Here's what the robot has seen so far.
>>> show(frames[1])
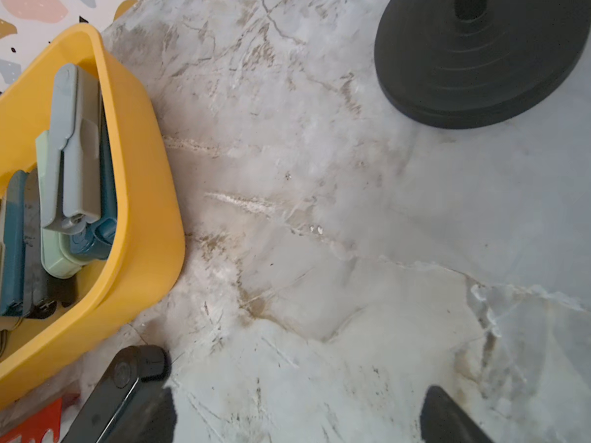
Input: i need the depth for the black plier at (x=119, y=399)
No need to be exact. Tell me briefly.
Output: About 218 mm from the camera.
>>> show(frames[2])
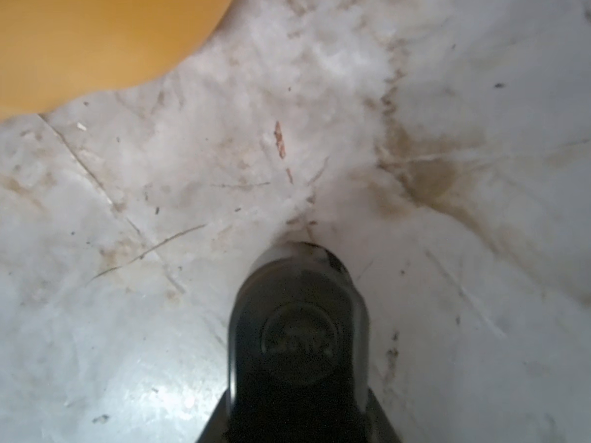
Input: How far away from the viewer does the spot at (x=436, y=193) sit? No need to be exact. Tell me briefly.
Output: 89 mm or so.
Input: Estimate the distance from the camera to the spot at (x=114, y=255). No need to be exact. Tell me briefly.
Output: 105 mm from the camera.
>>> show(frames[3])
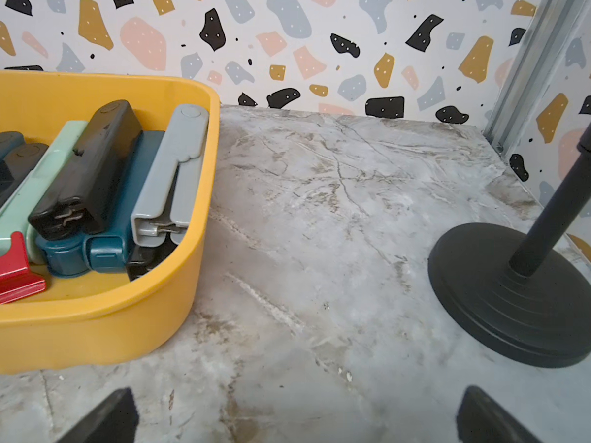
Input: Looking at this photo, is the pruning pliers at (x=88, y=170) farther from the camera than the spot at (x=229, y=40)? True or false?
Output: False.
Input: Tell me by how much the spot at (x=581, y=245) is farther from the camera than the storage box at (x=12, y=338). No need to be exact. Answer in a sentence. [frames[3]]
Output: The spot at (x=581, y=245) sits 212 mm further back.
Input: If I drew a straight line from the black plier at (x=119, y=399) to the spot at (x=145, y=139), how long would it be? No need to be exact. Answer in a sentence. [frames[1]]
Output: The distance is about 171 mm.
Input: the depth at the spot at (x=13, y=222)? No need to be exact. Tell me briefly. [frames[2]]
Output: Estimated at 109 mm.
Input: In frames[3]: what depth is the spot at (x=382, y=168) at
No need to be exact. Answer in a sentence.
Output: I'd estimate 361 mm.
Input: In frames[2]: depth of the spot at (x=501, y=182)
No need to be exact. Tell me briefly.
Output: About 87 mm from the camera.
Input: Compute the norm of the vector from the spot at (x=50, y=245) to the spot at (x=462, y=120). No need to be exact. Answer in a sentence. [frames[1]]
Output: They're about 324 mm apart.
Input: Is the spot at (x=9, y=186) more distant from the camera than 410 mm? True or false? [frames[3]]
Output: False.
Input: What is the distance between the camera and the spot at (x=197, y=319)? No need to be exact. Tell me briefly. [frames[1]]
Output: 240 mm from the camera.
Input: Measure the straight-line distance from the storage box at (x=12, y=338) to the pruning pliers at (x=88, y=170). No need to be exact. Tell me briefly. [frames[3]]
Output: Roughly 108 mm.
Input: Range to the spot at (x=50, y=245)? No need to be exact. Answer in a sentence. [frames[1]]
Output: It's 281 mm away.
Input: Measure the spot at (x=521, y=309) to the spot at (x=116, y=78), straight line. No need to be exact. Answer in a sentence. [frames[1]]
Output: It's about 301 mm.
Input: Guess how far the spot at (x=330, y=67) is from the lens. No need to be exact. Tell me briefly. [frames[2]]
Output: 90 mm, roughly.
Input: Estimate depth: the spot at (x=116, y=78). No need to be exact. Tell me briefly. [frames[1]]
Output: Maybe 255 mm.
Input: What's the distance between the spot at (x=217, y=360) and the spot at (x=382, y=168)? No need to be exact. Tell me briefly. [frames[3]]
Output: Around 254 mm, point to point.
